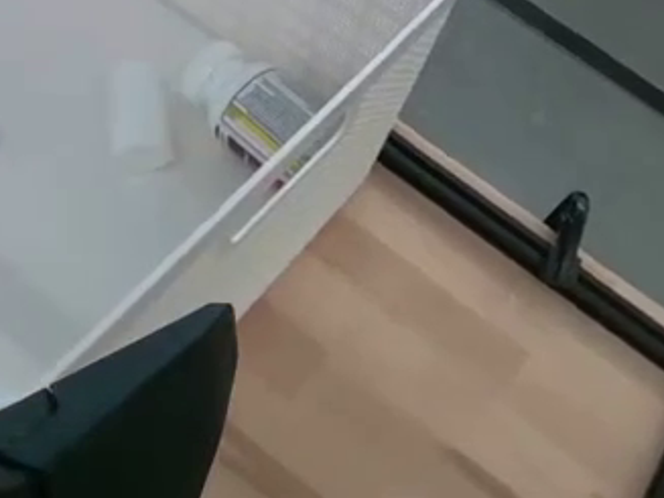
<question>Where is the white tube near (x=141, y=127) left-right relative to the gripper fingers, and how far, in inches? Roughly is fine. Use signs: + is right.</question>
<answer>-8</answer>
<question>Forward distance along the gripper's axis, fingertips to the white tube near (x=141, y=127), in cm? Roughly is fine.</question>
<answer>35</answer>
